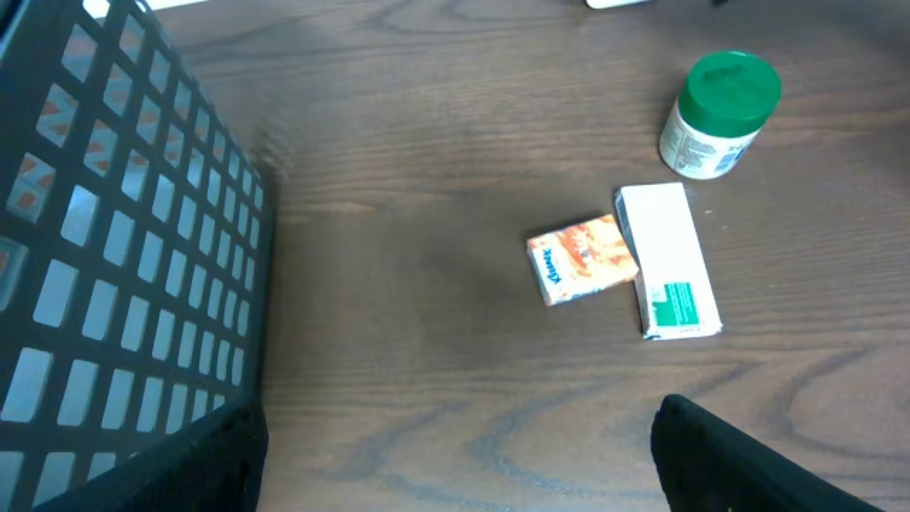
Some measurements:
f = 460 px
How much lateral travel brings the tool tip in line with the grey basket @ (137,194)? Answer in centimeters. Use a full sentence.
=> Measured left/right from the fingertips, the grey basket @ (137,194) sits 16.7 cm to the left.
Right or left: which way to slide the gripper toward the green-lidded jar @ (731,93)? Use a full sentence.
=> To center on the green-lidded jar @ (731,93), the arm must translate right.
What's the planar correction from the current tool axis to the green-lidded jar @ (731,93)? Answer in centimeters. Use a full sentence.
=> The gripper should go 20.2 cm to the right and 3.2 cm up.
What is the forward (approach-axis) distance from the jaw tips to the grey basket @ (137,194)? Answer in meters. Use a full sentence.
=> Along the gripper's pointing direction, the grey basket @ (137,194) lies ahead of the fingertips by 0.157 m.
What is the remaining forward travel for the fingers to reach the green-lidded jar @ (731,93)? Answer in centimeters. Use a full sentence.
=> The fingertips would draw level with the green-lidded jar @ (731,93) after a forward move of 28.8 cm.
